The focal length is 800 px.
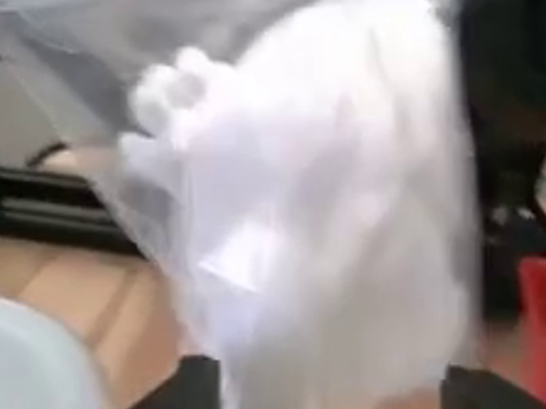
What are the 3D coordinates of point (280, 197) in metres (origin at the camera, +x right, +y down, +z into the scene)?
(0.001, -0.001, 0.130)

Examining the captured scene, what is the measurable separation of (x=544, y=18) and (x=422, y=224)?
8.8cm

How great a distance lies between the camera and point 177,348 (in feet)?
1.653

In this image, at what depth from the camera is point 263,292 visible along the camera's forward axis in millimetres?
126

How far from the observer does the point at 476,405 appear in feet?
0.294

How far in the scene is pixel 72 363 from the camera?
0.595ft

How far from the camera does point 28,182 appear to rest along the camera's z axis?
63.6 centimetres

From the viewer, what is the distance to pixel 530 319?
454 mm

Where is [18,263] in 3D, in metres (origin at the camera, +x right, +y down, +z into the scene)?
(-0.187, 0.043, 0.577)

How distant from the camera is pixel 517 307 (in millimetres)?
531

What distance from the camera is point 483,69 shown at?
175mm

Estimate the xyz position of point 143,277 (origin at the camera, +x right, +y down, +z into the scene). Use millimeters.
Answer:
(-93, 53, 568)

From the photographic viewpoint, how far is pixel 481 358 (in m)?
0.500
